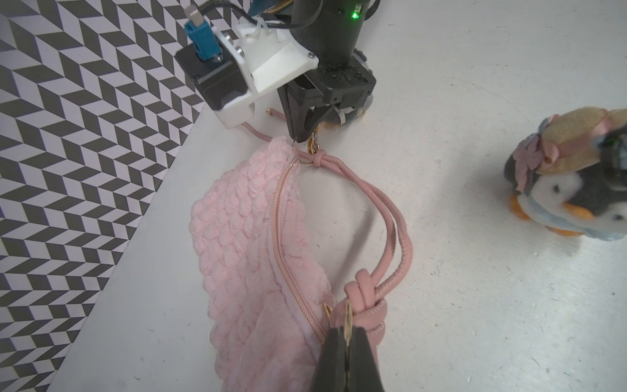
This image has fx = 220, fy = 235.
The range offset of point (127, 328) beyond point (509, 49) is 11.1cm.
Checking point (497, 94) against point (116, 71), the one with less depth is point (497, 94).
The scene depth at point (401, 298) is 21.4cm.
As the crow flies, point (246, 111) to point (401, 298) is 21.1cm.
As far as I can tell, point (521, 293) is 18.3cm from the camera.
The estimated depth of point (246, 111) from the camera is 17.1cm.
